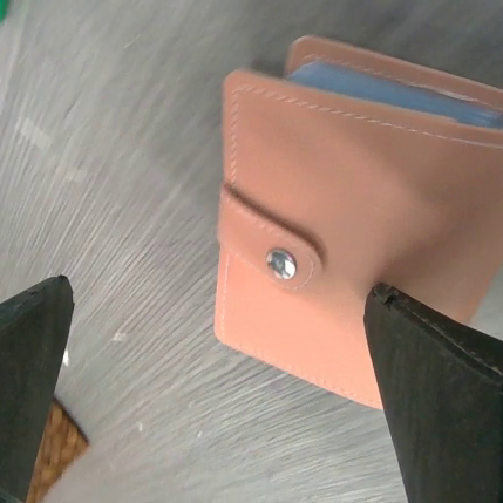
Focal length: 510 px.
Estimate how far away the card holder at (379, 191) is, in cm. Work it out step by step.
Physical size ~ 7.6 cm
Edge pixels: (224, 163), (495, 271)
Size in the image = sqrt((495 - 224)**2 + (271 - 163)**2) = 292 px
Distance = focal length * physical size / size in the image = 510 * 7.6 / 292 = 13.3 cm
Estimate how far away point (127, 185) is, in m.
0.203
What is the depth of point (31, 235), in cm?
25.6
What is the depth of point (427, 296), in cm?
13.4
